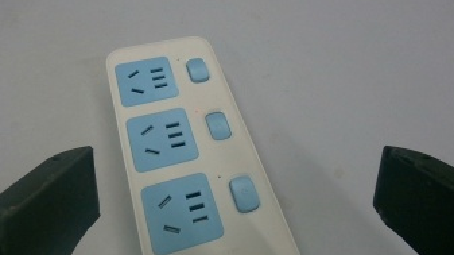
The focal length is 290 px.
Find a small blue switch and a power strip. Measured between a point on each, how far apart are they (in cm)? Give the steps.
Small blue switch: at (244, 194), depth: about 14.6 cm
Power strip: at (221, 252), depth: about 13.4 cm
Difference across the image: about 2.7 cm
Depth difference = 14.6 - 13.4 = 1.2 cm
Distance = sqrt(difference across the image^2 + depth difference^2) = sqrt(2.7^2 + 1.2^2) = 3.0 cm
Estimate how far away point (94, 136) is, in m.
0.19
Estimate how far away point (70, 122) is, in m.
0.19
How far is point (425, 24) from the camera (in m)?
0.26
